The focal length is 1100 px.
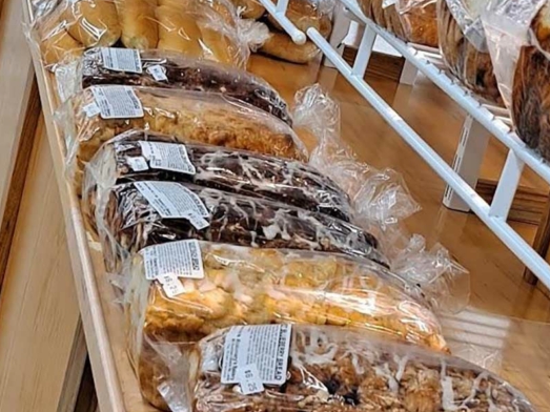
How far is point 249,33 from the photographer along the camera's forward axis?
2.21m

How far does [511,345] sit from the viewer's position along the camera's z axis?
128cm

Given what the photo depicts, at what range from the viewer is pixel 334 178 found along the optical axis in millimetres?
1466

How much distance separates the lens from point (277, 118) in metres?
1.51

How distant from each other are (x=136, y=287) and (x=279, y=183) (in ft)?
0.93

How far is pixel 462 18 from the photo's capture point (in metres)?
0.99

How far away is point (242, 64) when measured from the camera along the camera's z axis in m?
1.88

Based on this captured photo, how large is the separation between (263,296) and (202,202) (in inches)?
6.9

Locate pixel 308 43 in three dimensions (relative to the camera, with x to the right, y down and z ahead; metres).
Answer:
(0.07, -0.33, 2.23)

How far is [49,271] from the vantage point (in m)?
1.55

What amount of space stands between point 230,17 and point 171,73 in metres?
0.44

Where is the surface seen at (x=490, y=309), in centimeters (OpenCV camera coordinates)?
(27, 13, 137)

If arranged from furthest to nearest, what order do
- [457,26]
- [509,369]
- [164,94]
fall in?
[164,94]
[509,369]
[457,26]

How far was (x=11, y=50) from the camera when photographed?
2520 mm

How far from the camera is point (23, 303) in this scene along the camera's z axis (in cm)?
177

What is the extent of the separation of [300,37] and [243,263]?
1.40ft

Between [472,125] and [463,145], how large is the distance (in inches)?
1.6

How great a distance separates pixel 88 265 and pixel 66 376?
172 millimetres

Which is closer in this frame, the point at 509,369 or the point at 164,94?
the point at 509,369

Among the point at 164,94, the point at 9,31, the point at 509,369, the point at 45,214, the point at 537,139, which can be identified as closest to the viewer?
the point at 537,139

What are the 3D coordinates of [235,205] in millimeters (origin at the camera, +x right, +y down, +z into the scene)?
(-41, -1, 1135)

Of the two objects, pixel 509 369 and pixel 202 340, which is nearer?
pixel 202 340

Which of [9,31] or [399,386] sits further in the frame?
[9,31]
